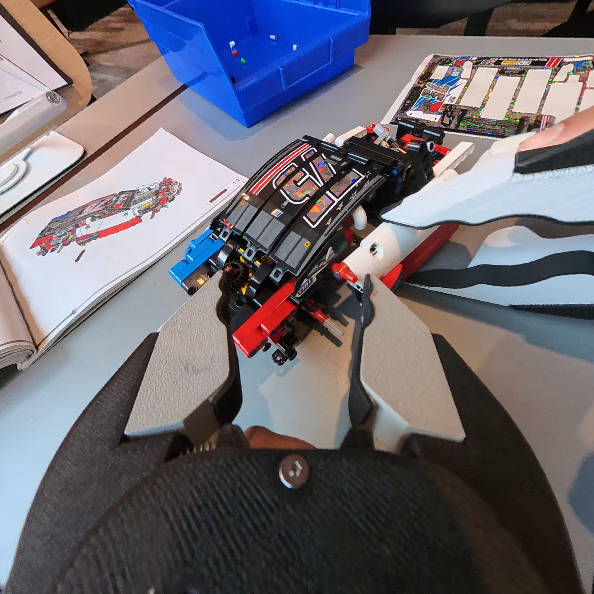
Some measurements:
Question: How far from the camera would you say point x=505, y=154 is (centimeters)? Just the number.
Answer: 10.8

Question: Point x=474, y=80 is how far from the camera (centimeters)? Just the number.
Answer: 29.2

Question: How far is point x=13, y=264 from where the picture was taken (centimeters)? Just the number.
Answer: 26.4

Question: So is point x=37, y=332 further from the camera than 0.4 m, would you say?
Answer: no

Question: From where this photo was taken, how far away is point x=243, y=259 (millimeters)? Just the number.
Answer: 162

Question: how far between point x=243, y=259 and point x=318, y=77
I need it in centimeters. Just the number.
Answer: 32.1

